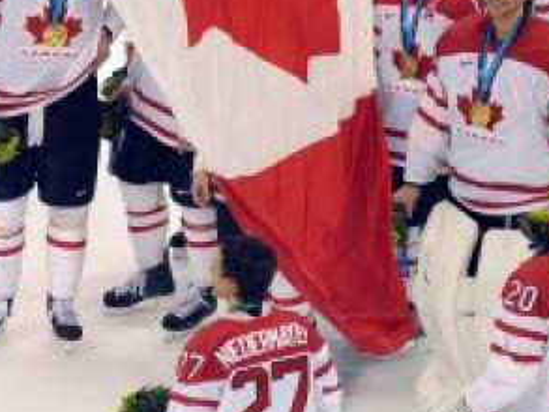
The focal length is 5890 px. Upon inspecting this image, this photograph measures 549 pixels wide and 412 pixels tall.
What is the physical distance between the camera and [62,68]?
1879 centimetres

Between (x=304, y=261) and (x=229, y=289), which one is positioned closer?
(x=229, y=289)

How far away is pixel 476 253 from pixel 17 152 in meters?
2.04

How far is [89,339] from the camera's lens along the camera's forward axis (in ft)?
63.3

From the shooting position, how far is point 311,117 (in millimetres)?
17228

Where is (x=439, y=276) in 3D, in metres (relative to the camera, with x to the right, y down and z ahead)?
(0.50, 0.21, 17.75)

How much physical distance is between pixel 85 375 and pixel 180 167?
2.85 ft

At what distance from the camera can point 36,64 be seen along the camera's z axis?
740 inches

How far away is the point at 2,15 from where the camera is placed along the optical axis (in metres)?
18.8

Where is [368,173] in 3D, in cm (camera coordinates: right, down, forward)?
(28, -10, 1779)

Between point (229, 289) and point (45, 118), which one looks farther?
point (45, 118)

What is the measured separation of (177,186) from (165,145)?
140mm

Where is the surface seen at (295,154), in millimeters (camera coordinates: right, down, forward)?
(60, -150, 17148)

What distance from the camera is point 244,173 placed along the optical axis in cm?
1682

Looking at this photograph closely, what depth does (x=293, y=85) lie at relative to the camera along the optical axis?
1704 cm

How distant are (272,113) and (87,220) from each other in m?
2.53

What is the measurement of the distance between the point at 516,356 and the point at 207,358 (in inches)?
36.1

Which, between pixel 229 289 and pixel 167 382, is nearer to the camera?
pixel 229 289

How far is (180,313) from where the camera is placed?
761 inches

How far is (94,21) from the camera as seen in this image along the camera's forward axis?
742 inches

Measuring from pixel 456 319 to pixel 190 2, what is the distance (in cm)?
191
